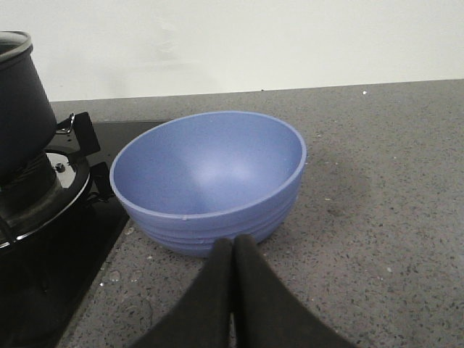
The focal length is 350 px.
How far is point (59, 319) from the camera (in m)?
0.245
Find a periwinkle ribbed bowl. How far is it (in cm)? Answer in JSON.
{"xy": [204, 177], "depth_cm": 34.5}
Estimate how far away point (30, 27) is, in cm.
54.0
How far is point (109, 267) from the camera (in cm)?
28.3
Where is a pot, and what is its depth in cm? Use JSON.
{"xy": [27, 121], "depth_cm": 30.6}
